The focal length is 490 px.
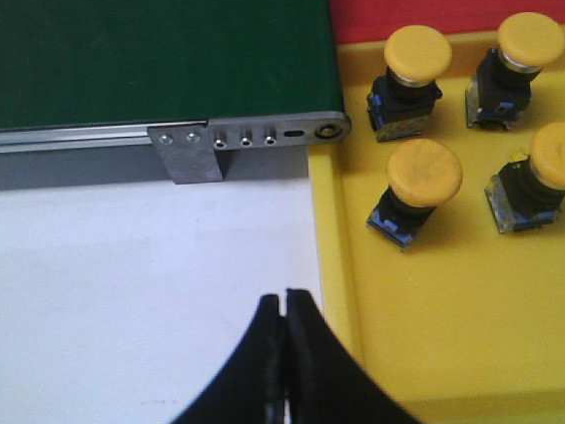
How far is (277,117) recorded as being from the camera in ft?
0.883

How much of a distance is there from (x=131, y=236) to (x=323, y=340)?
25.4 centimetres

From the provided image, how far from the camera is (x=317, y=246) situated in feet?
0.929

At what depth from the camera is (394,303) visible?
0.300 meters

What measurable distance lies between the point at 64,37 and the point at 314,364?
0.285m

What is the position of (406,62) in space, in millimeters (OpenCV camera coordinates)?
(69, -83, 273)

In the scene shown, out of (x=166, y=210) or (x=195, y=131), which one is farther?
(x=166, y=210)

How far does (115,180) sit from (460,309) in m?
0.237

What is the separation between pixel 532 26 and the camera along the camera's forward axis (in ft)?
0.941

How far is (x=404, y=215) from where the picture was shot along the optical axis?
27.7cm

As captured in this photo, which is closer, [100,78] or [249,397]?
[249,397]

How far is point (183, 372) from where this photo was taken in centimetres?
28.8

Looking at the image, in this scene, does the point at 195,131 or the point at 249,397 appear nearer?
the point at 249,397

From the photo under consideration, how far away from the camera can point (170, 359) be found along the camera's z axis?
29.1 cm

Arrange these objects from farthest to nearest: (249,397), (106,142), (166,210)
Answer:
(166,210), (106,142), (249,397)

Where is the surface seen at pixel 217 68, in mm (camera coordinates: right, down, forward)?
(-38, -84, 285)

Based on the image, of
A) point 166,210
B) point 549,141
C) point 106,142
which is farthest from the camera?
point 166,210

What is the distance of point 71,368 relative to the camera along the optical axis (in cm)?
29.1

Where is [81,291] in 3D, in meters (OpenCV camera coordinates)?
(-0.125, 0.049, 0.308)

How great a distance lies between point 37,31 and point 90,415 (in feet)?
0.748

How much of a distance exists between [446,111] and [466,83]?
0.031 m

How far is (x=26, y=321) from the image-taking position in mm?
302

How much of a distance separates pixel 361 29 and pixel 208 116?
5.70 inches
